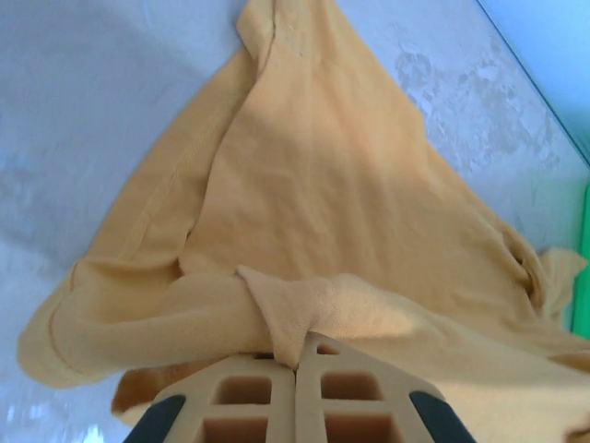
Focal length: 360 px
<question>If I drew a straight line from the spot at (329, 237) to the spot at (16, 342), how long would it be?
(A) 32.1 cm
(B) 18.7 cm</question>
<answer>B</answer>
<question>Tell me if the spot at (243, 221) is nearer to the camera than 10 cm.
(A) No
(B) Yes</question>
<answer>A</answer>
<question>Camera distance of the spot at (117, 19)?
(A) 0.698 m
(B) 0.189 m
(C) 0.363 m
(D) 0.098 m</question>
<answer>B</answer>
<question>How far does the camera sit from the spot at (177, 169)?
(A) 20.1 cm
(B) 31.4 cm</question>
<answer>A</answer>
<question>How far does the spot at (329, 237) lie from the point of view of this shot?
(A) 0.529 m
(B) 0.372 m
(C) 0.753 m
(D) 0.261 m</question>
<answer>D</answer>
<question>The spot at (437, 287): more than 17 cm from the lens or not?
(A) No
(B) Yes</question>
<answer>B</answer>
